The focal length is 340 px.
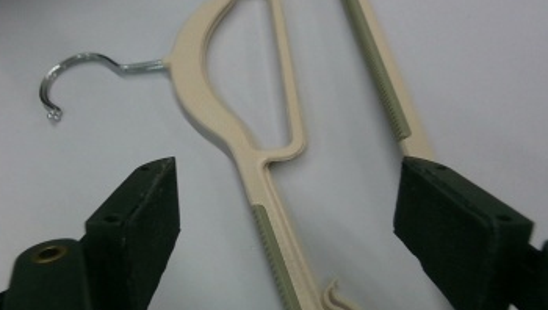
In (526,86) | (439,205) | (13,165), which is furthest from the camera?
(526,86)

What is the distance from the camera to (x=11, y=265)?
0.480ft

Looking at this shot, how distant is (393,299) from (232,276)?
0.219 feet

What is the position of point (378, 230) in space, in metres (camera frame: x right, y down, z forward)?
(0.047, 0.034, 0.155)

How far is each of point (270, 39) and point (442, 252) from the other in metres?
0.180

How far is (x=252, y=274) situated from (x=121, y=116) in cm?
11.8

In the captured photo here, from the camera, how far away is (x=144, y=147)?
18.0 cm

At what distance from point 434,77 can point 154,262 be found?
0.189 metres

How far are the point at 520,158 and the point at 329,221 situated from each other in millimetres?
103

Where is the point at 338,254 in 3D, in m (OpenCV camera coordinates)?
(0.028, 0.043, 0.149)

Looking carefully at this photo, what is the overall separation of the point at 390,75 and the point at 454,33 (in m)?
0.068

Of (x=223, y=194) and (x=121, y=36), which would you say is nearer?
(x=223, y=194)

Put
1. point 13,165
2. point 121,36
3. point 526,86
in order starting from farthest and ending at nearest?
point 121,36, point 526,86, point 13,165

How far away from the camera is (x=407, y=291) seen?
141 mm

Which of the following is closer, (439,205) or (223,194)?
(439,205)

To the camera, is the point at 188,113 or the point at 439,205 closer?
the point at 439,205

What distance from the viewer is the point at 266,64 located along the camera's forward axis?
21.3 centimetres

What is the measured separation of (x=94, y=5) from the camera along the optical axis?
0.250 meters

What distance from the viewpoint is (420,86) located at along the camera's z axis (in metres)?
0.201

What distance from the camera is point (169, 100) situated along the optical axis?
198 mm

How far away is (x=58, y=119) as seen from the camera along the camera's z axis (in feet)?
0.629

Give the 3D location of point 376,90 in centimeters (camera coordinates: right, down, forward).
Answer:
(5.9, -3.7, 19.9)

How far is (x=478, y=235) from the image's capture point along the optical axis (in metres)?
0.071
